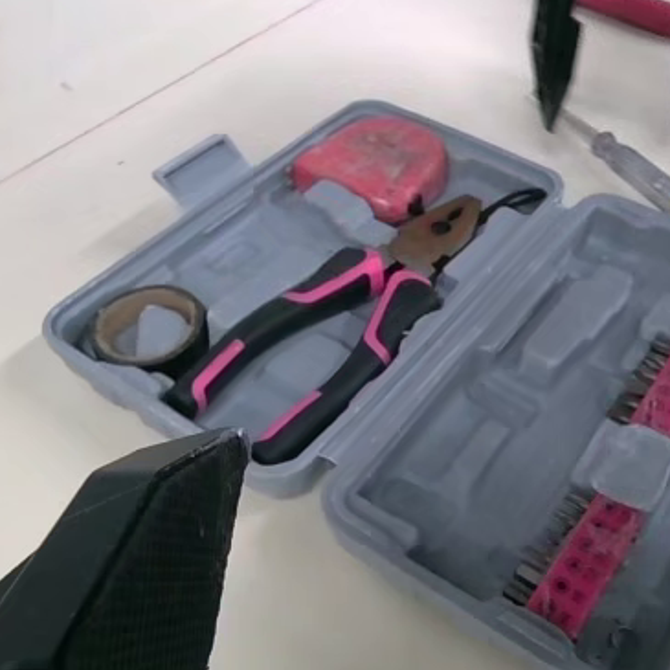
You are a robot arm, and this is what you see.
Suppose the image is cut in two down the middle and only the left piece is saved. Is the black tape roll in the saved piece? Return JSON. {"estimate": "yes"}
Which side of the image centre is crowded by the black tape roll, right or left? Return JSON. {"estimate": "left"}
